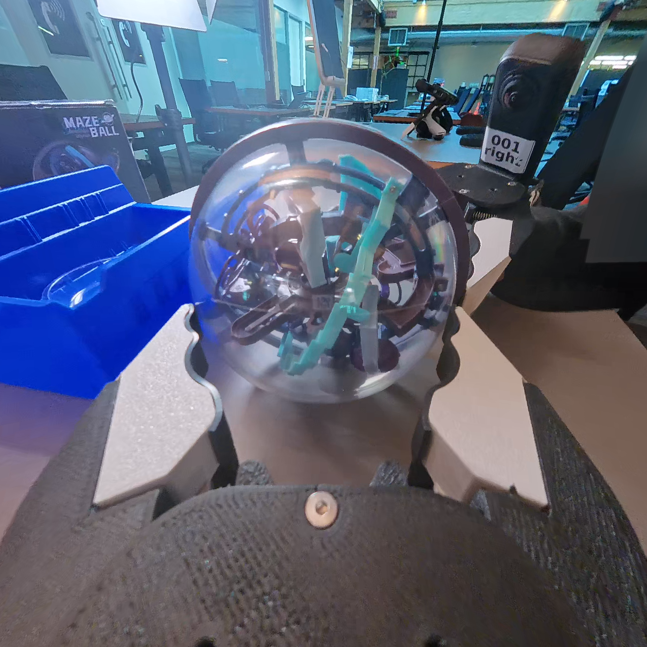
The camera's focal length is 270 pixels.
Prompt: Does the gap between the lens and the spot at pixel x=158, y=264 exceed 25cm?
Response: No.

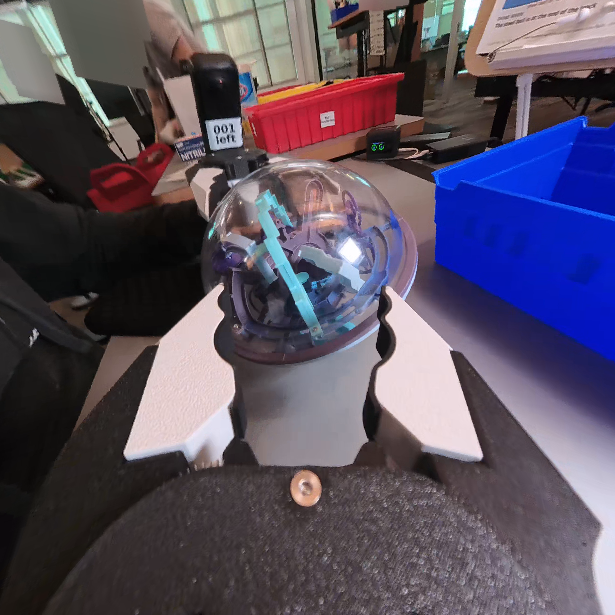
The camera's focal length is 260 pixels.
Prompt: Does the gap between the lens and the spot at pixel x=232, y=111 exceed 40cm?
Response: No.

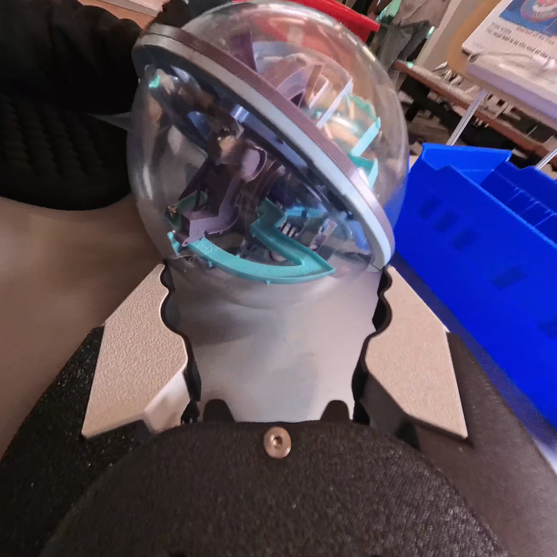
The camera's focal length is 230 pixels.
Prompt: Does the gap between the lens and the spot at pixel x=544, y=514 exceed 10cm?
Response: No.

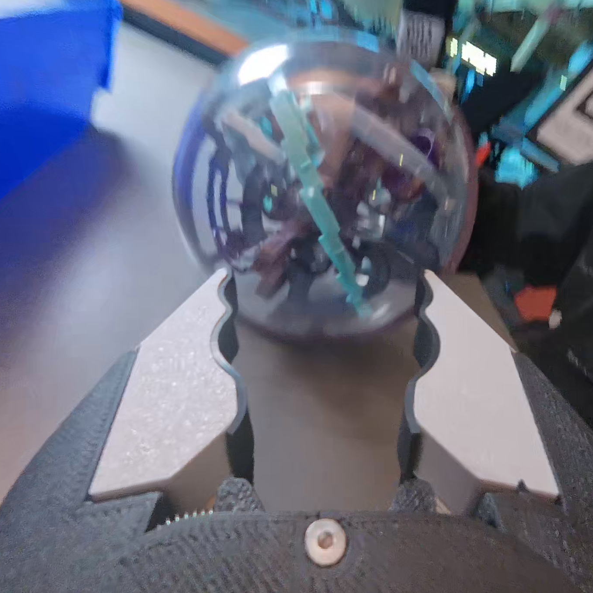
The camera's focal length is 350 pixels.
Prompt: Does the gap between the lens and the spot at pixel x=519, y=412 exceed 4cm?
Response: Yes.

